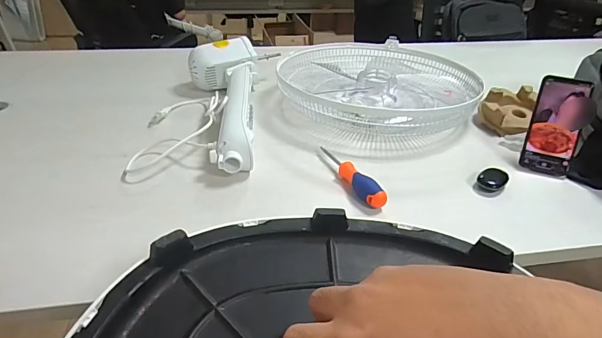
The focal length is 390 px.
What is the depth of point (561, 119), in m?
0.653
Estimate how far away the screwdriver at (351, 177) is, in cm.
63.7
